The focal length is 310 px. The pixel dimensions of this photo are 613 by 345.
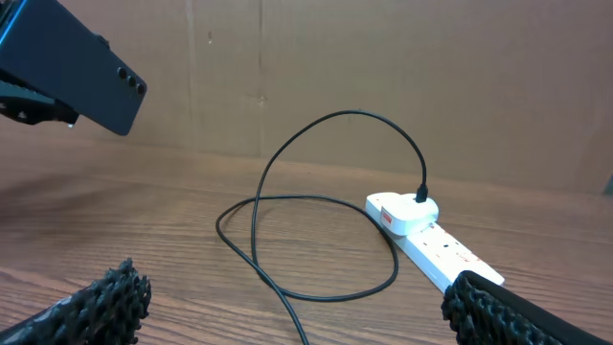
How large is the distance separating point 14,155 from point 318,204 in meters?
0.605

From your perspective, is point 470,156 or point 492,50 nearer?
point 492,50

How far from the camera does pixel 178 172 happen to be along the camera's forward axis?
1.871ft

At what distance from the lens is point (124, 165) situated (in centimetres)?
58.8

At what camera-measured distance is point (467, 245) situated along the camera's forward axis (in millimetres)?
415

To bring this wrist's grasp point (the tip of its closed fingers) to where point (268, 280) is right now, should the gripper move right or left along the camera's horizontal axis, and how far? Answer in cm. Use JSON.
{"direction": "left", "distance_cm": 3.7}

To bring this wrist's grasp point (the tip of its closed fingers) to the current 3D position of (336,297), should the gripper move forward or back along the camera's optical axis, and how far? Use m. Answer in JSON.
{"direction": "forward", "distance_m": 0.230}

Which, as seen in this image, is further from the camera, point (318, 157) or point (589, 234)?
point (318, 157)

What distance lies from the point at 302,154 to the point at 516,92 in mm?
400

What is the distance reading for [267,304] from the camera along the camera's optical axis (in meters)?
0.315

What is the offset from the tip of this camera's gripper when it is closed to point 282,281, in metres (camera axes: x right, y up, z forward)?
(-0.024, -0.087, 0.249)

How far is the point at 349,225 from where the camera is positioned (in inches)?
17.55

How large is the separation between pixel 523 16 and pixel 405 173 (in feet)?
1.038

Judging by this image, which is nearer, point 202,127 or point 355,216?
point 355,216

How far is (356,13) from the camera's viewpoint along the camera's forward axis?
0.525m

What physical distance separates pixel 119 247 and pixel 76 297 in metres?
0.360

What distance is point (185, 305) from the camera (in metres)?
0.309

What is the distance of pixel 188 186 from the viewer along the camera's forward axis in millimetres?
527

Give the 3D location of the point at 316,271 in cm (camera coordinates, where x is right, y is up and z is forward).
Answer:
(1.5, -11.6, 35.9)

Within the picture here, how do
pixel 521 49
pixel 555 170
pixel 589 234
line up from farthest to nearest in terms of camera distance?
pixel 555 170, pixel 521 49, pixel 589 234

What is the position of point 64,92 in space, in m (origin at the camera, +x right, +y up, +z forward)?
(-0.239, 0.079, 0.307)

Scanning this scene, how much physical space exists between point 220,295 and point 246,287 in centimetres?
2.8

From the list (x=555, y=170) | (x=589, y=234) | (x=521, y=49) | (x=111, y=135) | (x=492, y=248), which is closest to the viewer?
(x=492, y=248)

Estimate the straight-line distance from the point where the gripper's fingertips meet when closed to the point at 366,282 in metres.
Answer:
0.278

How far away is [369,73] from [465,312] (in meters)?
0.523

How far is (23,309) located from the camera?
0.969ft

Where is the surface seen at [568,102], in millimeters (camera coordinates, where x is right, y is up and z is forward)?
(452, 119, 525)
